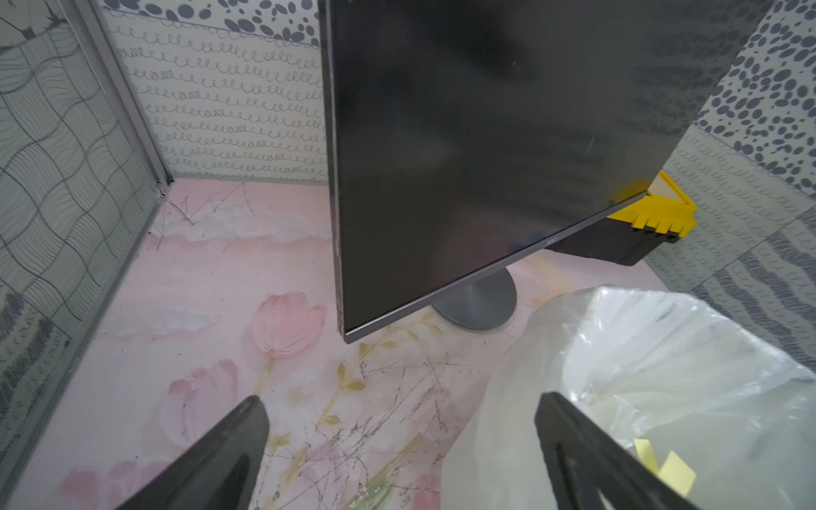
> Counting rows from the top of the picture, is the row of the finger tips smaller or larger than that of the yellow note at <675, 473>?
smaller
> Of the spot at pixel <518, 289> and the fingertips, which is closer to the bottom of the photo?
the fingertips
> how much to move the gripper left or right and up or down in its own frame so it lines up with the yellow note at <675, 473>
right: 21.6 cm and down: 16.3 cm
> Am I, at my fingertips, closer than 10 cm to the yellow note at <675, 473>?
no
